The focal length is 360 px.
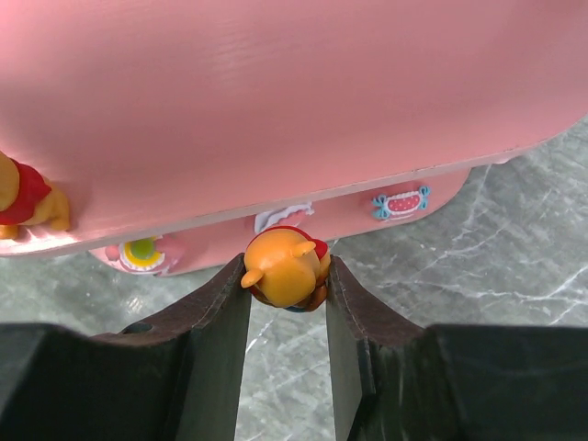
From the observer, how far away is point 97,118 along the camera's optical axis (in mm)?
170

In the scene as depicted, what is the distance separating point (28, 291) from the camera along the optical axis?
0.341 m

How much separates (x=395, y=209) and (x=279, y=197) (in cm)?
14.2

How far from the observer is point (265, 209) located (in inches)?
6.75

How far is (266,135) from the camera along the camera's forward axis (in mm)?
171

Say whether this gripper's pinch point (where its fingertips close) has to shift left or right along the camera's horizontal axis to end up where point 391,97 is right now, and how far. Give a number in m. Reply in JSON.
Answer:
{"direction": "right", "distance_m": 0.050}

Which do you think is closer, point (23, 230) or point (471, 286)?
point (23, 230)

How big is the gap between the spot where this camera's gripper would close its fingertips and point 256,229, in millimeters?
143

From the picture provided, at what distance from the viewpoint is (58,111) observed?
171 mm

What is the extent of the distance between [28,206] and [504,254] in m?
0.380

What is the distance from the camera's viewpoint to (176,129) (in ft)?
0.558

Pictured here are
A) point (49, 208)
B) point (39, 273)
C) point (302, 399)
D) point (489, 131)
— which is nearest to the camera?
point (49, 208)

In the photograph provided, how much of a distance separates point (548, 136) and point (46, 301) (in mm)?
415

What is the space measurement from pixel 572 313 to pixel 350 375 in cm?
37.8

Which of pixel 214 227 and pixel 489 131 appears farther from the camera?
pixel 214 227

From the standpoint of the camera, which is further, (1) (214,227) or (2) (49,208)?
(1) (214,227)

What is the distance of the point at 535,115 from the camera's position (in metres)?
0.175

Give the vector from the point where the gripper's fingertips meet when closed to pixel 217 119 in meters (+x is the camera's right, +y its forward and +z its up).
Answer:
(-0.035, 0.022, 0.065)

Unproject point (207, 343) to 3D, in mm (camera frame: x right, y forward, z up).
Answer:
(-21, 79, -28)

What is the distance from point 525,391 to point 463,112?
170 millimetres

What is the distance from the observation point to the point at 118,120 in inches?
6.70

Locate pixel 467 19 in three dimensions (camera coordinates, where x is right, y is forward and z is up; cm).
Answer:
(8.7, 18.7, 10.4)

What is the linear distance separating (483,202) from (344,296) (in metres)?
0.325

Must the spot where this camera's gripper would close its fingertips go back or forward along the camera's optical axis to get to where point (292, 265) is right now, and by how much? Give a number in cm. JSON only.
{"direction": "back", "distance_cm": 4.3}

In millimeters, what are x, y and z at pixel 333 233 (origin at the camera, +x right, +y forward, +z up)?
(30, 332, -14)

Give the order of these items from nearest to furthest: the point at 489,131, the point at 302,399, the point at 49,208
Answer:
the point at 49,208
the point at 489,131
the point at 302,399

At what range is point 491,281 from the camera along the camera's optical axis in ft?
1.149
